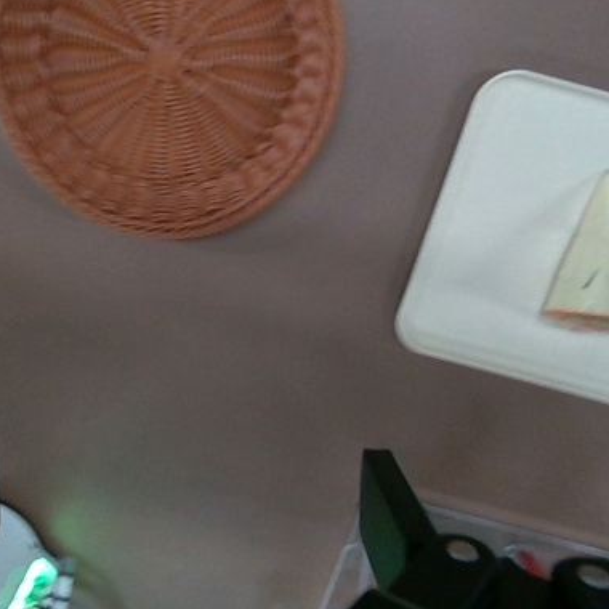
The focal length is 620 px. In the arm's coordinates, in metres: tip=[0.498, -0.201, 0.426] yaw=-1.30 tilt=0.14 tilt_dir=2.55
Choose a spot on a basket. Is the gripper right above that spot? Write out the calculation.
Basket: at (164, 47)
Spot straight below the gripper: (260, 209)
Error right in the image ≈ -0.083 m
Error up in the image ≈ 0.134 m
Image right, in the arm's axes = (cos(yaw), sin(yaw)) = (cos(-1.30), sin(-1.30)) = (0.267, -0.964)
Image up, in the arm's axes = (-sin(yaw), cos(yaw)) = (0.964, 0.267)
Move = error right × image right + error up × image up = -0.083 × (0.267, -0.964) + 0.134 × (0.964, 0.267) = (0.107, 0.116) m
Goal = tip + move = (0.498, -0.201) + (0.107, 0.116) = (0.605, -0.085) m
Length of the move = √(0.107² + 0.116²) = 0.158 m
Lined up (within 0.02 m)? 0.158 ≥ 0.02, so no
